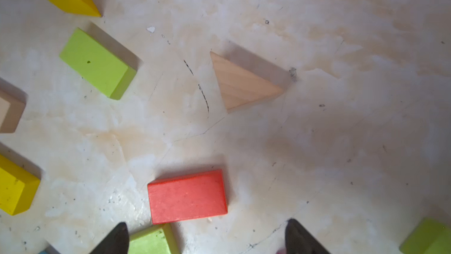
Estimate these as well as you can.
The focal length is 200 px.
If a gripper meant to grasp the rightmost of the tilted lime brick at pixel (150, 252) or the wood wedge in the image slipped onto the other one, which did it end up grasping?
The tilted lime brick.
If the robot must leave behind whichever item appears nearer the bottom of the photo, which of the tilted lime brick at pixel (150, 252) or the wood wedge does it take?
The wood wedge.
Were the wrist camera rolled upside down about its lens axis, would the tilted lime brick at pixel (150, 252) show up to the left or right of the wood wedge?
Right.
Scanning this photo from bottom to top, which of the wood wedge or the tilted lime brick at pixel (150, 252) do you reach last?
The wood wedge.
